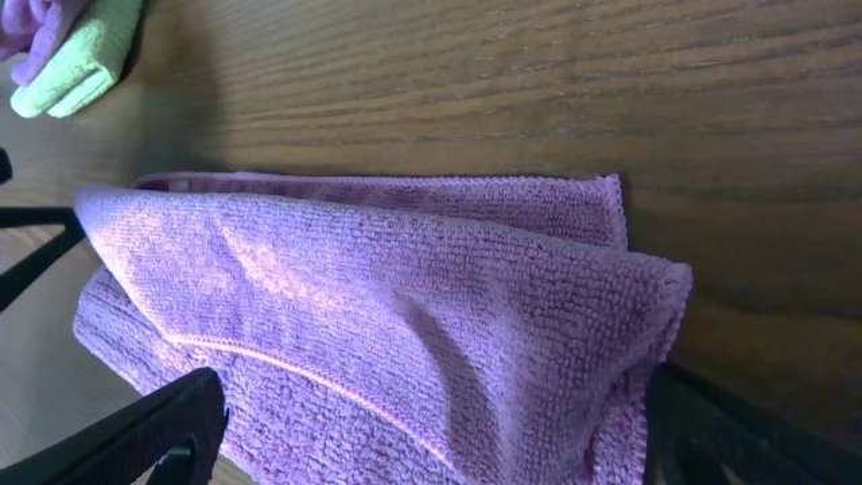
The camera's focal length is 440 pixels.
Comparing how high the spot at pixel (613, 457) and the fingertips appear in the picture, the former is lower.
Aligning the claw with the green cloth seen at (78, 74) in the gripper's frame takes 27.7 centimeters left and 4.9 centimeters up.
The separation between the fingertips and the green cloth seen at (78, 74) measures 40.5 centimeters.
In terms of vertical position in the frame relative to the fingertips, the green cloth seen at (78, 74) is further up.
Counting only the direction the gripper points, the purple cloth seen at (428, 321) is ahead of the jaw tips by 2.6 centimeters.
